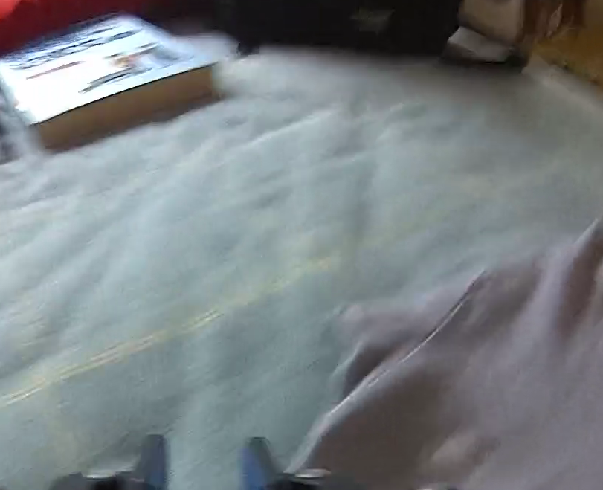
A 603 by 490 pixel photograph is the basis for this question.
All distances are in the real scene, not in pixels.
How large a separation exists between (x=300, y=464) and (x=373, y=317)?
8.9 cm

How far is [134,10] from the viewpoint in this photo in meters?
0.703

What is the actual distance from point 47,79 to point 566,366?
0.518 m

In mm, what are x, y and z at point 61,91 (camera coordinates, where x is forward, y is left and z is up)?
(481, 221, 152)

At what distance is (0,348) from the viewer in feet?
0.843

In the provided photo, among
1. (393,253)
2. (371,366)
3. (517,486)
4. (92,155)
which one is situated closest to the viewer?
(517,486)

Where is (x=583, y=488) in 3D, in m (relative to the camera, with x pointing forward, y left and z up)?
(0.214, -0.134, -0.104)

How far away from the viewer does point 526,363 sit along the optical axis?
267 mm

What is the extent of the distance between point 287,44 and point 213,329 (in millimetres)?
484

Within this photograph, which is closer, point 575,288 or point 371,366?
point 371,366

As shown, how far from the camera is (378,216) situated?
365 mm

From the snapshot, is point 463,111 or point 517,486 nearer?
point 517,486

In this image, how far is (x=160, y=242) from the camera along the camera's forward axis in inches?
13.17

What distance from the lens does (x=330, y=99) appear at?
523 mm

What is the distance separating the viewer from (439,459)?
222 mm

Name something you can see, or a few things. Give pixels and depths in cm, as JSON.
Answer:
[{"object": "shorts", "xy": [546, 375], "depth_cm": 26.1}]

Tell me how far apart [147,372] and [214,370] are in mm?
32

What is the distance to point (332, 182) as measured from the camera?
1.298ft
